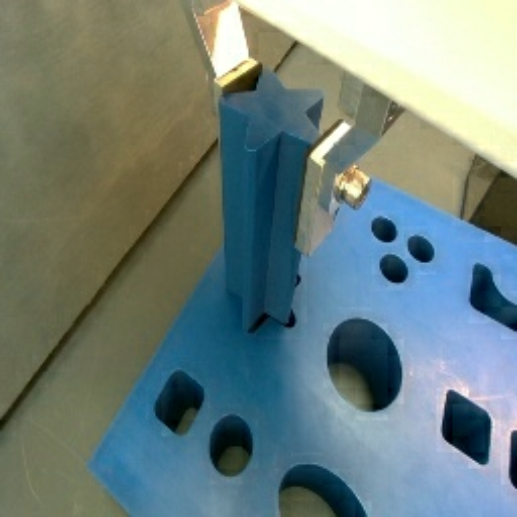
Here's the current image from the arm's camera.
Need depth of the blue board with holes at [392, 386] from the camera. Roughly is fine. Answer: 19 cm.
